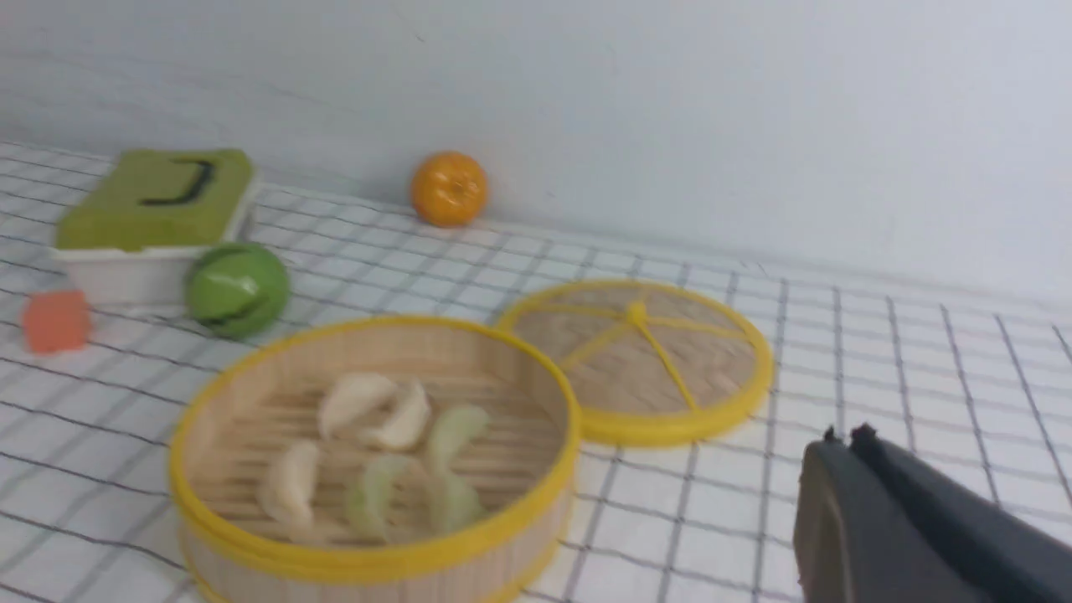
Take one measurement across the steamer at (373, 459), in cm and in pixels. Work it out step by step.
True size ~ 21.3 cm
Edge pixels: (169, 459), (578, 459)
Size in the image = 578 - 169 = 409 px
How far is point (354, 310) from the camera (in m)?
0.647
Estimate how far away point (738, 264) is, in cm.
75.6
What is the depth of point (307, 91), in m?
0.809
